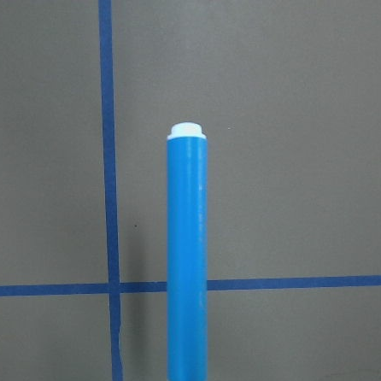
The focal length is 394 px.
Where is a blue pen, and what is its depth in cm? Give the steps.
Location: (186, 256)
Edge pixels: (167, 266), (206, 265)
Span in pixels = √((206 − 167)² + (266 − 265)²) = 39 px
Actual span ≈ 1.4 cm
Depth = focal length × actual span ÷ span in pixels = 394 × 1.4 ÷ 39 = 14.1 cm
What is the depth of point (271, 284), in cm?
35.8
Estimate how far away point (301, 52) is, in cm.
32.4
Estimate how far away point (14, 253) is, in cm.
35.0
